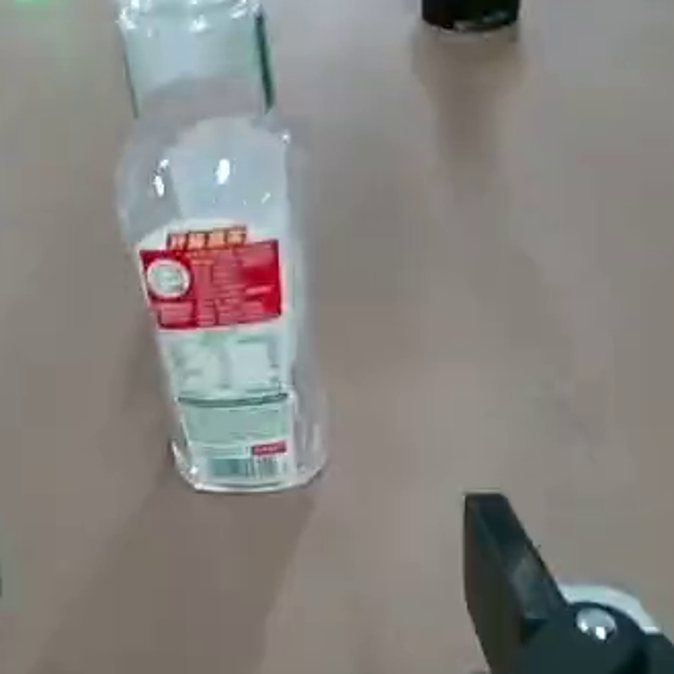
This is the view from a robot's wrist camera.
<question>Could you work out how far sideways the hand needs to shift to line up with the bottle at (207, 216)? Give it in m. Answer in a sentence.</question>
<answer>To line the gripper up with the bottle at (207, 216), it needs to move 0.012 m to the left.</answer>
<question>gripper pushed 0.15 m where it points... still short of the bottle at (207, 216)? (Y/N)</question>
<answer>N</answer>
